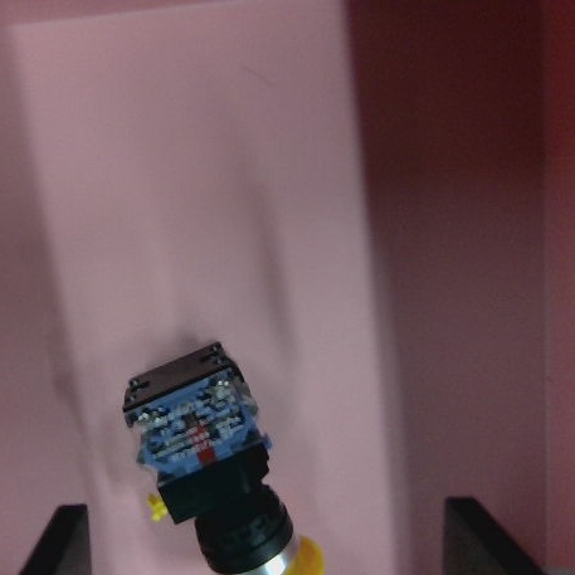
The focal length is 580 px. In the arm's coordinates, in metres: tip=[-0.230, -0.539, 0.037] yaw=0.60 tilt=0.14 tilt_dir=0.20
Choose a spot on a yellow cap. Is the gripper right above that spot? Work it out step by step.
Yellow cap: pixel (305, 566)
Where the gripper would land: (257, 499)
Offset right in the picture: about 0.016 m
Offset up in the picture: about -0.025 m
Picture right, in the arm's axes = (cos(yaw), sin(yaw)) = (cos(0.60), sin(0.60)) = (0.825, 0.565)
Picture up, in the arm's axes = (-sin(yaw), cos(yaw)) = (-0.565, 0.825)
Move = offset right * picture right + offset up * picture up = 0.016 * (0.825, 0.565) + (-0.025) * (-0.565, 0.825) = (0.027, -0.012) m
Target = tip + move = (-0.230, -0.539) + (0.027, -0.012) = (-0.203, -0.551) m
Length of the move = sqrt(0.027^2 + (-0.012)^2) = 0.030 m
Lined up (within 0.02 m)? 0.030 >= 0.02, so no
